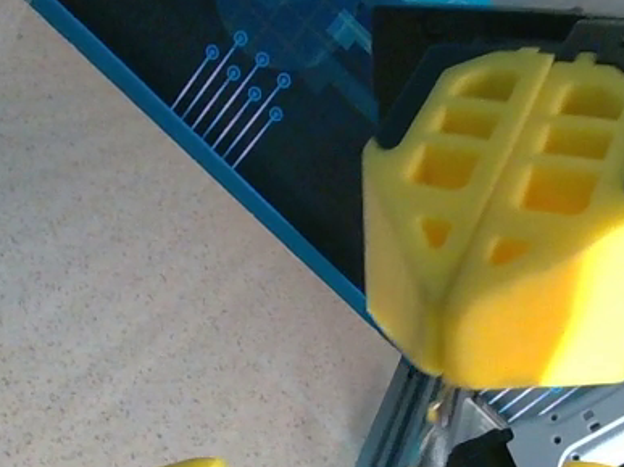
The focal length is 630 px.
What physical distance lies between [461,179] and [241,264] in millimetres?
600

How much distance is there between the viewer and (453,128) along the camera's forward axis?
0.11 meters

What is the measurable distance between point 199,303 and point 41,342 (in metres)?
0.16

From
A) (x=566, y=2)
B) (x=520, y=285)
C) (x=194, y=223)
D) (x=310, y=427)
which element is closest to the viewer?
(x=520, y=285)

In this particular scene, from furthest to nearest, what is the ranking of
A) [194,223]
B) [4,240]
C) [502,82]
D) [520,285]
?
[194,223] → [4,240] → [502,82] → [520,285]

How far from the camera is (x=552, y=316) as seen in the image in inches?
3.45

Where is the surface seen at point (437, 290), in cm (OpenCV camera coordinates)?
(1.8, 0.8, 8.6)

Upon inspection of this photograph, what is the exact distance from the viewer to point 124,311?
54.2 centimetres

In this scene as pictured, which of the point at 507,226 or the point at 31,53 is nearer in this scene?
the point at 507,226

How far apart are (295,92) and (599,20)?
0.68 metres

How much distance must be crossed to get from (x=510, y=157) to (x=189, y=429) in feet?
1.47

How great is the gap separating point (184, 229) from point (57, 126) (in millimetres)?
160

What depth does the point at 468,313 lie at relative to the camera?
0.08 metres

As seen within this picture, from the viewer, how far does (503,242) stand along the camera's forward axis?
0.09 metres

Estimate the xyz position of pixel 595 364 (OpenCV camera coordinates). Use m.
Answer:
(0.045, 0.021, 0.094)

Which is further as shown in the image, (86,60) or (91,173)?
(86,60)

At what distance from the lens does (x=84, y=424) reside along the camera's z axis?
1.459 ft

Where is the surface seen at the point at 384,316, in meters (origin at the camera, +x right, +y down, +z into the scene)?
(0.013, 0.015, 0.109)

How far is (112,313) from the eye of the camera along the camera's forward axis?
532 mm

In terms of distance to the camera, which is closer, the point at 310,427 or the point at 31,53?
the point at 310,427

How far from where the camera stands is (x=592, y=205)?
0.09m

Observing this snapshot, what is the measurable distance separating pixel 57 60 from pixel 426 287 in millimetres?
754

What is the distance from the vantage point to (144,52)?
85.1 centimetres
